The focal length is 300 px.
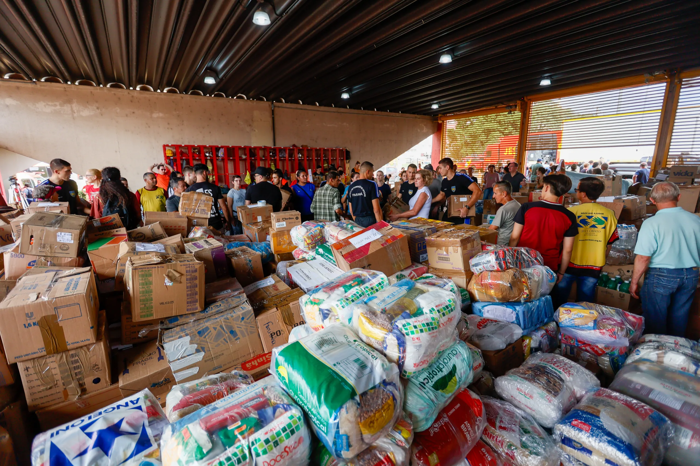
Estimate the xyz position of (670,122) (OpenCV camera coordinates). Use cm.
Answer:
(778, -269, 721)

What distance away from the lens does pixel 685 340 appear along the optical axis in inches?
64.2

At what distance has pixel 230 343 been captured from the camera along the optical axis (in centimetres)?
184

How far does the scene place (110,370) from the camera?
165 centimetres

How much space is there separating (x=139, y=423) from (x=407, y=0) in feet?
15.8

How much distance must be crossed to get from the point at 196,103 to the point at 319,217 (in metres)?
6.50

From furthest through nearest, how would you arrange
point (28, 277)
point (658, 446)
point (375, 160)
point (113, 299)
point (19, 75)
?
1. point (375, 160)
2. point (19, 75)
3. point (113, 299)
4. point (28, 277)
5. point (658, 446)

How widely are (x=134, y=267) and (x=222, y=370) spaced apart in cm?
79

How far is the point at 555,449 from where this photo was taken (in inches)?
46.8

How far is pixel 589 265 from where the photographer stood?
2.65 meters

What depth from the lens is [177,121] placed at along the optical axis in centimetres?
824

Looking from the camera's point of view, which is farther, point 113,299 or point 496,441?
point 113,299

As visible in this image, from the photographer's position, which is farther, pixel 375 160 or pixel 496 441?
pixel 375 160

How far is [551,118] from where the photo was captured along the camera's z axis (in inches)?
367

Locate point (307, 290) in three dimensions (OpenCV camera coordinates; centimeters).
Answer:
(-32, 43, 221)

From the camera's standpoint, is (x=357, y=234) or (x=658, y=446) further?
(x=357, y=234)

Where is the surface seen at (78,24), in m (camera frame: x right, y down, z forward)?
(-4.09, -3.14, 4.48)

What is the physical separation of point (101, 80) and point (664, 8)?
35.6 ft

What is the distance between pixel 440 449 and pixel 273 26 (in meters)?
5.35

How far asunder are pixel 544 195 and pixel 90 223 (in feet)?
12.7

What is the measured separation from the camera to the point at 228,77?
6.98m

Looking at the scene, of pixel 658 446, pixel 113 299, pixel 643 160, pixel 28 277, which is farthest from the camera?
pixel 643 160

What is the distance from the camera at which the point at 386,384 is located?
104cm
